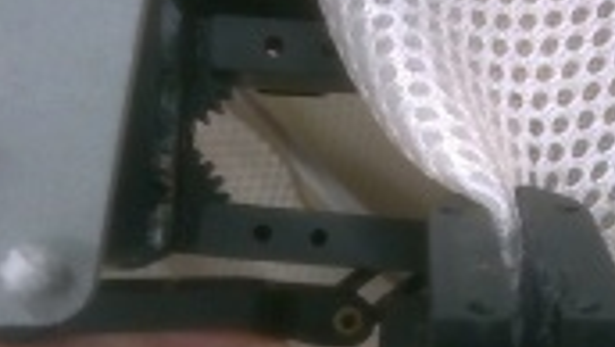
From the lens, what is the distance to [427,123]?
11.7cm

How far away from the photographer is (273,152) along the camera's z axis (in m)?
0.249

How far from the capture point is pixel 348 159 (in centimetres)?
23.3

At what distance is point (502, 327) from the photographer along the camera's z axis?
7.3 centimetres

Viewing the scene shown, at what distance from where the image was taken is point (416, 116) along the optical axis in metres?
0.119

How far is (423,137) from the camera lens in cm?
11.7

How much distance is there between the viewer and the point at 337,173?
237mm

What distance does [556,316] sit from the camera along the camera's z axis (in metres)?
0.074
